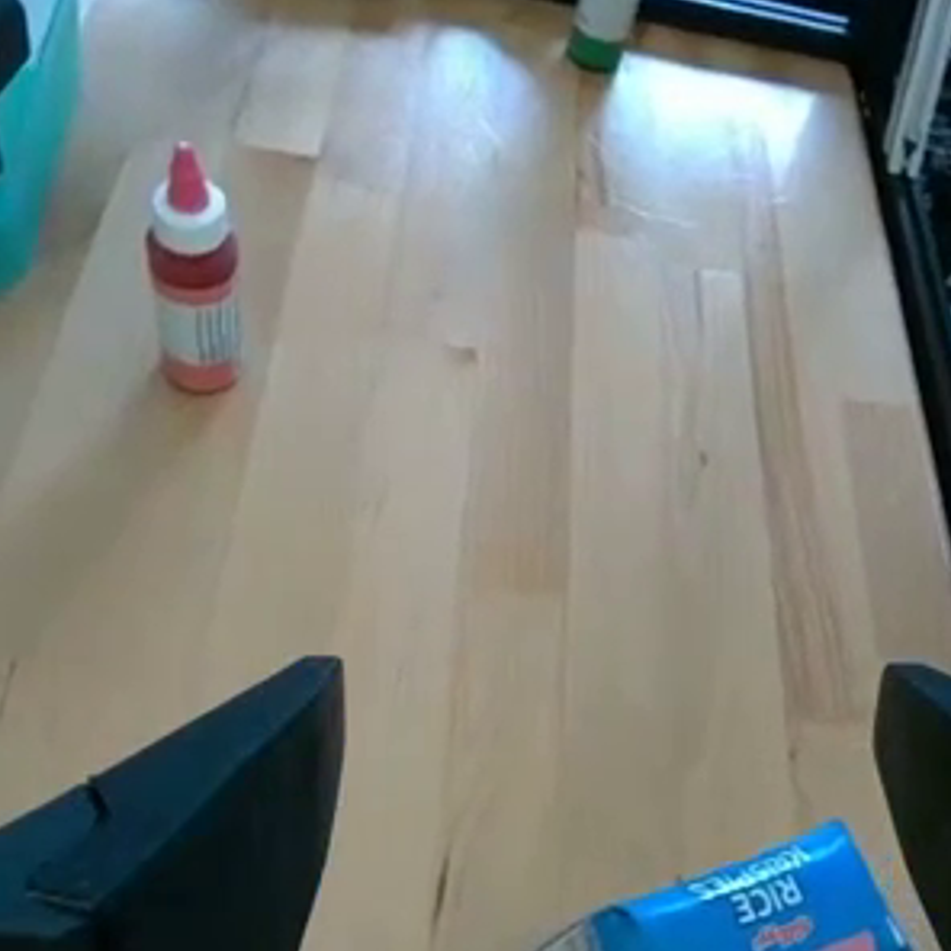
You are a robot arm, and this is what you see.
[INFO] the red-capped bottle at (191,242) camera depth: 390 millimeters
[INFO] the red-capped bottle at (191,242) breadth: 33 millimeters
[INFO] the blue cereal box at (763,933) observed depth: 252 millimeters
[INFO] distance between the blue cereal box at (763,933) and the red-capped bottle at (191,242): 307 millimeters
